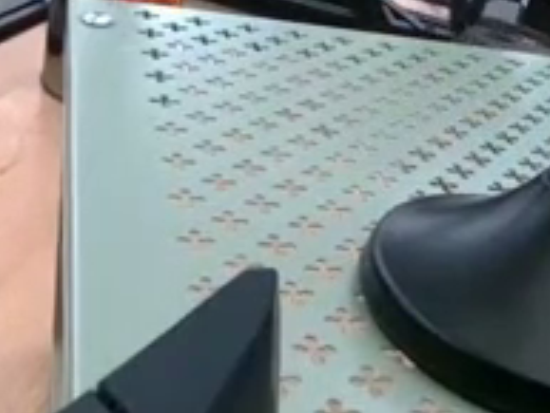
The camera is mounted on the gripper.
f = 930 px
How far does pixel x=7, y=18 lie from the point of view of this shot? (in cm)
It's 65.0 centimeters away.
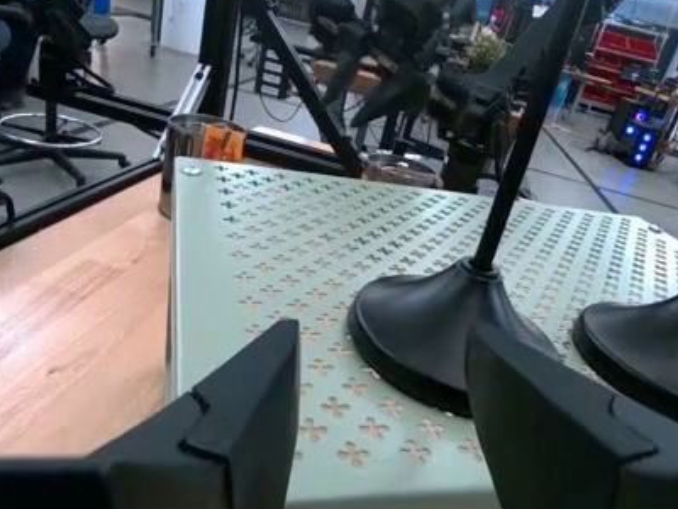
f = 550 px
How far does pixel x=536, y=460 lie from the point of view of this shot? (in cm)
It's 7.6 centimeters away.
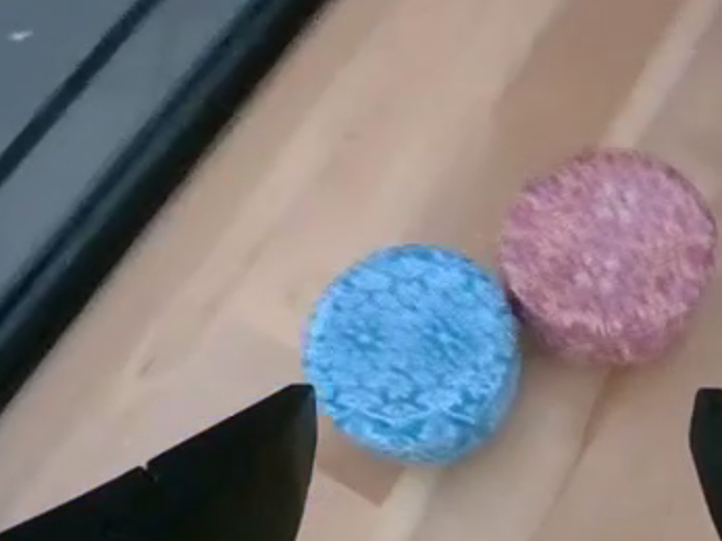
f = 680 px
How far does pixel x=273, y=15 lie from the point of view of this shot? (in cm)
It's 29.9 centimeters away.
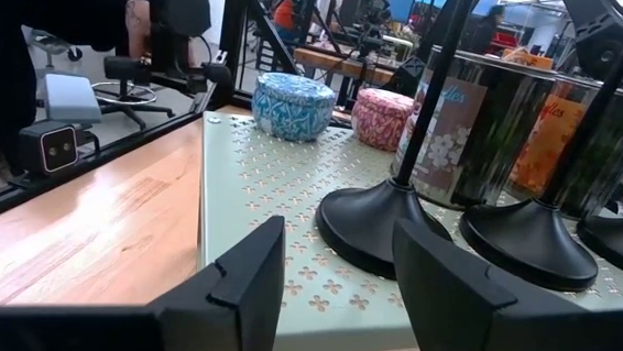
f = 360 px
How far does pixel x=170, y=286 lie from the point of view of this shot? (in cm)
It's 29.8 centimeters away.
